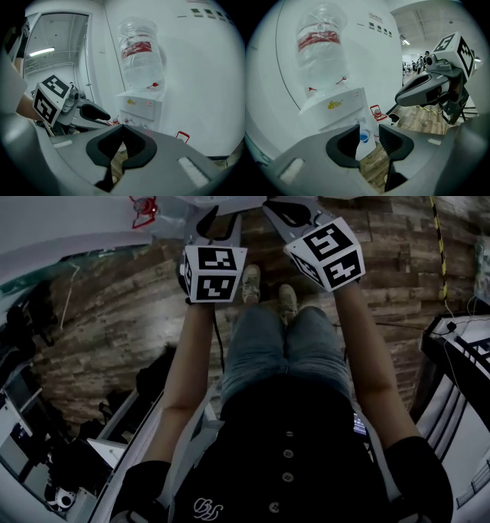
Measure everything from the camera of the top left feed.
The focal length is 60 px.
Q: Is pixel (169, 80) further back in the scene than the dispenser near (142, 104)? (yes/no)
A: yes
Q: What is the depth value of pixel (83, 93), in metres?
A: 2.686 metres
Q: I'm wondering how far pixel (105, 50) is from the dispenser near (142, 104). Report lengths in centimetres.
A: 95.0 centimetres
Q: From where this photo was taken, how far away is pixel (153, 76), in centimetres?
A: 27.4 centimetres
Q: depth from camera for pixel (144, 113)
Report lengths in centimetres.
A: 26.9 centimetres
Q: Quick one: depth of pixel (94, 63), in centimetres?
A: 66.9 centimetres
